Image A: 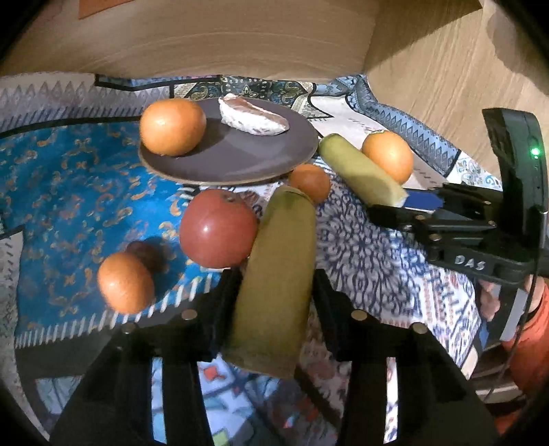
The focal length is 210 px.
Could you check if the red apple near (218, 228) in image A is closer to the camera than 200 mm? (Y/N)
Y
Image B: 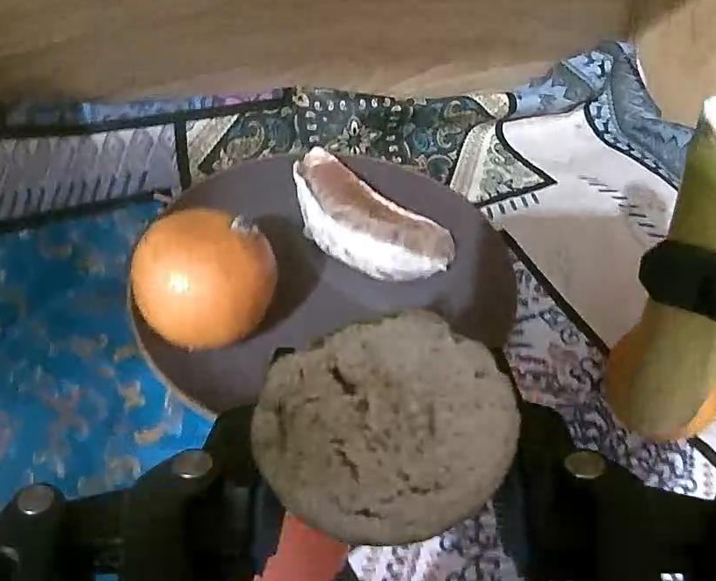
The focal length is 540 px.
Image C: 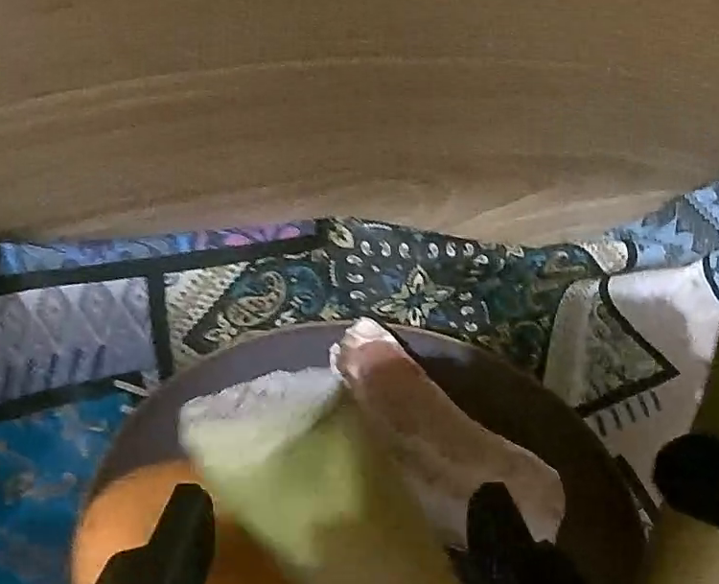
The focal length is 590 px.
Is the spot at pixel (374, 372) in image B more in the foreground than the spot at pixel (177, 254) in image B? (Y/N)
Y
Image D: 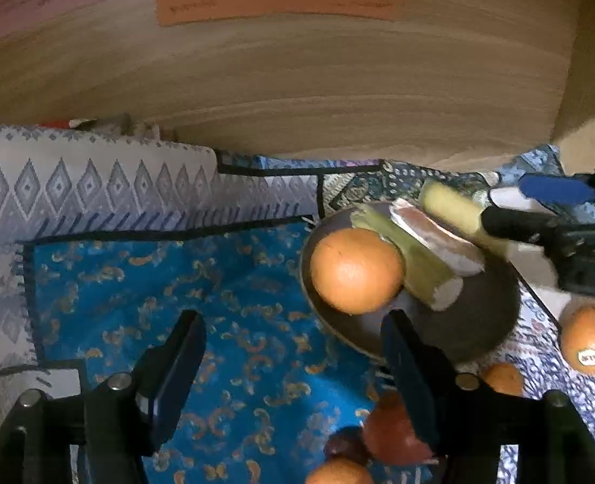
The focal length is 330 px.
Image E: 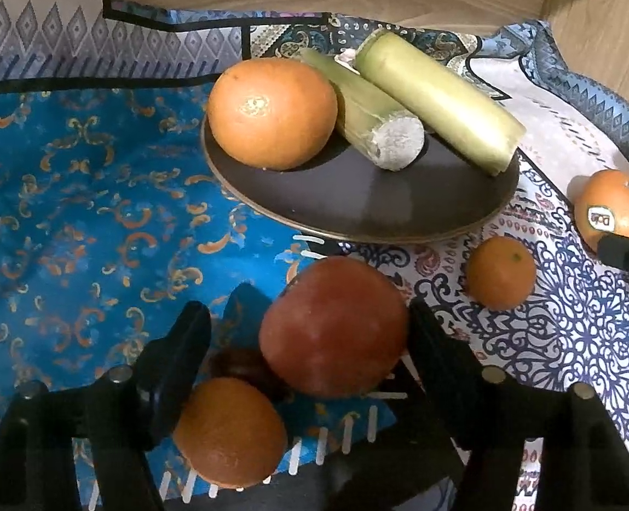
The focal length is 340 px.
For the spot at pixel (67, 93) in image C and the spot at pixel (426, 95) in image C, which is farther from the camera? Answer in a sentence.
That's the spot at pixel (426, 95) in image C.
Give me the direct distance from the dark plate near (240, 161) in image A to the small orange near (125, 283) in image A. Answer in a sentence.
My estimate is 148 mm.
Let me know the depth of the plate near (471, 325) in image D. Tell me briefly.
Looks like 232 mm.
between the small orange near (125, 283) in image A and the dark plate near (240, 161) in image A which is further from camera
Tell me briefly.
Farther: the dark plate
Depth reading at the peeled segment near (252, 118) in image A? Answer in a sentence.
The peeled segment near (252, 118) in image A sits about 212 mm away.
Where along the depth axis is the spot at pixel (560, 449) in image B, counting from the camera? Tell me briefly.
About 83 mm from the camera.
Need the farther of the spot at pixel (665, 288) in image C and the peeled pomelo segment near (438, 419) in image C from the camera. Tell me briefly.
Looks like the spot at pixel (665, 288) in image C.
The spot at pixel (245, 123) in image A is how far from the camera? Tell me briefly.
Roughly 216 mm from the viewpoint.
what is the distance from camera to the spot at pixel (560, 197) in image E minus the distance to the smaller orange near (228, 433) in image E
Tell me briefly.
106 mm, approximately.
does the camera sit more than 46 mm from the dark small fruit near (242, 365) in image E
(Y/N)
Y
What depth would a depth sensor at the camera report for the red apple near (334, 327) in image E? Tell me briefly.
Somewhere near 95 mm.
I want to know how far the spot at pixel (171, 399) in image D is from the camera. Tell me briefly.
About 76 mm.
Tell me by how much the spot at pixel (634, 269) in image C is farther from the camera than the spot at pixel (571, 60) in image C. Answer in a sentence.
That's about 50 mm.
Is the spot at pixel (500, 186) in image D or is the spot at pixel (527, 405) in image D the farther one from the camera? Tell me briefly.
the spot at pixel (500, 186) in image D
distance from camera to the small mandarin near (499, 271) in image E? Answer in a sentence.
It's roughly 127 mm from the lens.
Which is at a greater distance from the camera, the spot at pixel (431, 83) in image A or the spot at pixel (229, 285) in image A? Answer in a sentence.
It would be the spot at pixel (431, 83) in image A.
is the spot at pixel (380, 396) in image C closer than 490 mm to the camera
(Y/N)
Y
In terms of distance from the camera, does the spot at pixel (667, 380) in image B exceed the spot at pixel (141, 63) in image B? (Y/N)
N
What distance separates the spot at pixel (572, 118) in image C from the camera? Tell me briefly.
274 mm from the camera.
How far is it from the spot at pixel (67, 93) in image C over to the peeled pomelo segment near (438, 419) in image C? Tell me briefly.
Estimated: 177 mm.
